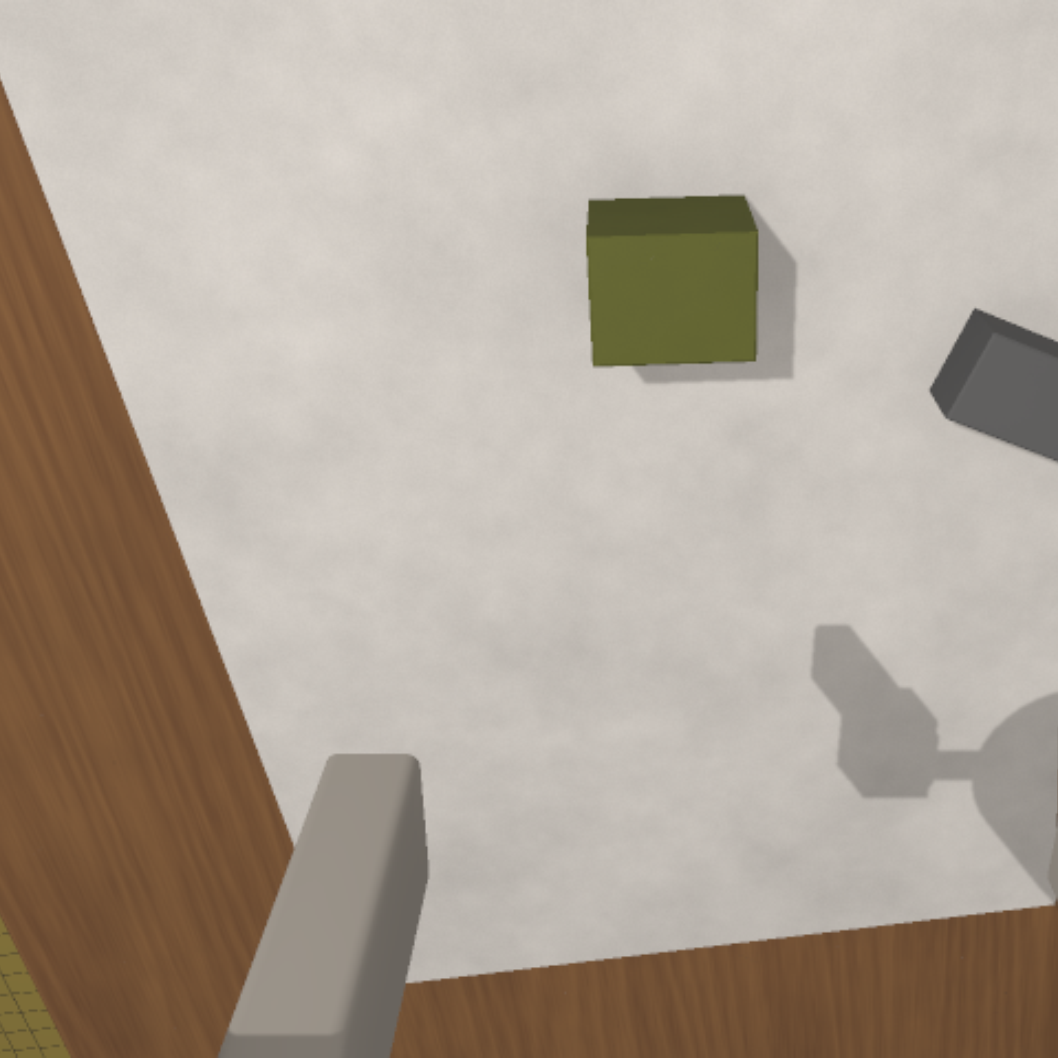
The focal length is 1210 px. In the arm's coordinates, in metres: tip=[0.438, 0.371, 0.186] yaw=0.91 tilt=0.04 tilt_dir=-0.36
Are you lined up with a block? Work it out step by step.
Block: at (673, 281)
Where the gripper would land: (673, 294)
Error right in the image ≈ -0.001 m
Error up in the image ≈ 0.004 m
Image right, in the arm's axes = (cos(yaw), sin(yaw)) = (cos(0.91), sin(0.91)) = (0.614, 0.790)
Image up, in the arm's axes = (-sin(yaw), cos(yaw)) = (-0.790, 0.614)
Move = error right × image right + error up × image up = -0.001 × (0.614, 0.790) + 0.004 × (-0.790, 0.614) = (-0.004, 0.002) m
Goal = tip + move = (0.438, 0.371) + (-0.004, 0.002) = (0.434, 0.373) m
Length of the move = √((-0.004)² + 0.002²) = 0.004 m
Lined up (within 0.02 m)? 0.004 < 0.02, so yes
